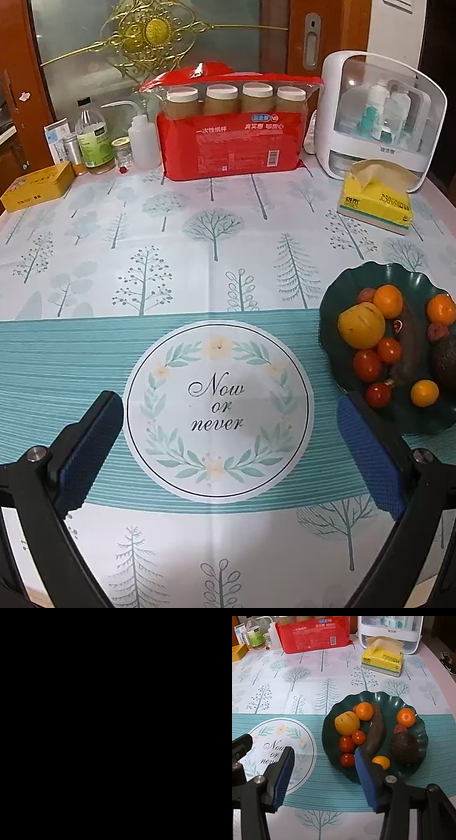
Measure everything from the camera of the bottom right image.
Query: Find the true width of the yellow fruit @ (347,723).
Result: 2.1 inches
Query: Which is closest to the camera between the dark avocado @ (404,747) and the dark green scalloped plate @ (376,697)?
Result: the dark avocado
